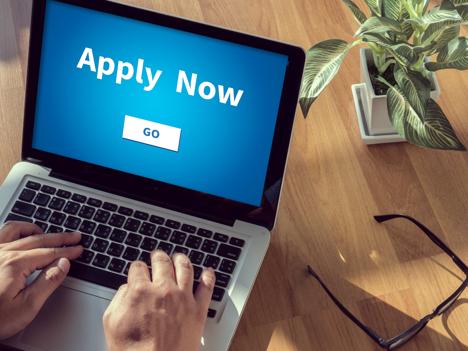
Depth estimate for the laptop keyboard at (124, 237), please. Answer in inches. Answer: 30.1
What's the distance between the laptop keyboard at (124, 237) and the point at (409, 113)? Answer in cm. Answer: 34.7
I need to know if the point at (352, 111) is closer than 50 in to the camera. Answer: Yes.
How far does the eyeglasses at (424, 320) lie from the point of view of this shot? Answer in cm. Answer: 73.5
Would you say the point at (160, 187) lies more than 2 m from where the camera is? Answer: No.
